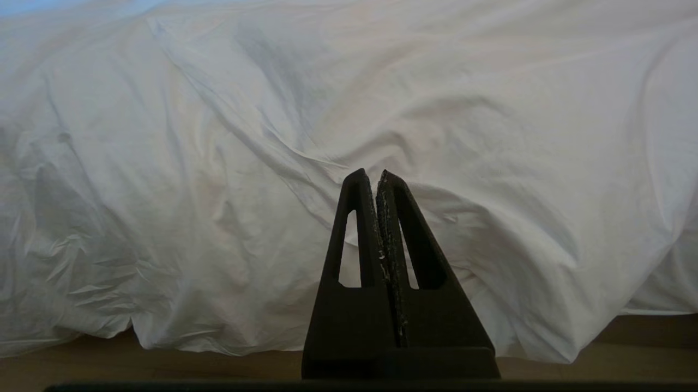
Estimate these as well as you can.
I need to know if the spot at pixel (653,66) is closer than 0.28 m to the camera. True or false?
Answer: False
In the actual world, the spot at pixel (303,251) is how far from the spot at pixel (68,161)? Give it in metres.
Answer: Best guess: 0.31 m.
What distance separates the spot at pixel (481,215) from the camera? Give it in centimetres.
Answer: 34 cm or so.
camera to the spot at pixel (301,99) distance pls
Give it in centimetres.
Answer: It's roughly 40 cm from the lens.
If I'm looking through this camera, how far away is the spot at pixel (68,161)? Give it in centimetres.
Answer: Close to 43 cm.
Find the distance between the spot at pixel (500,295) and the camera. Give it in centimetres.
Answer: The camera is 39 cm from the spot at pixel (500,295).
